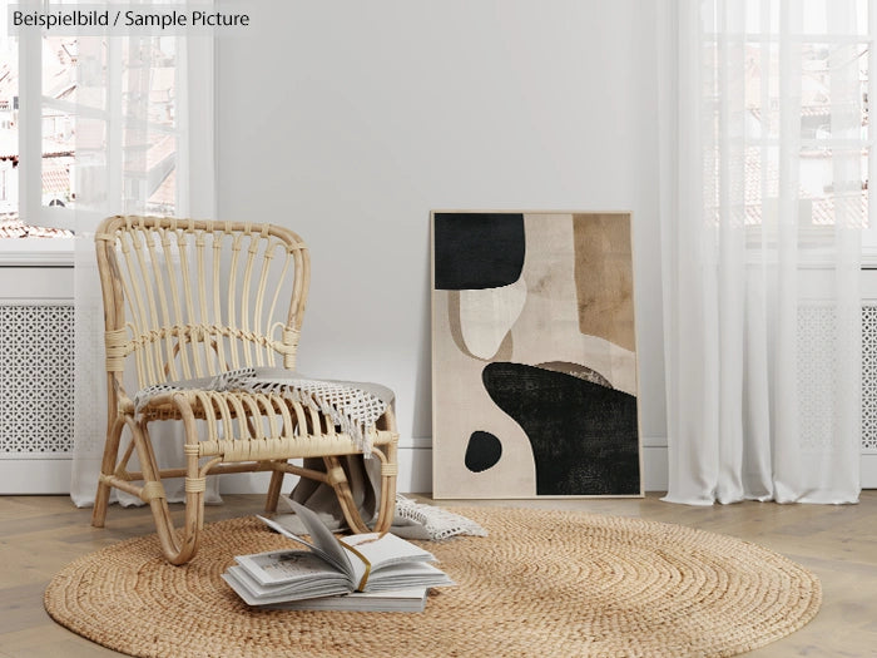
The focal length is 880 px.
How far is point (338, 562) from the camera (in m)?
1.530
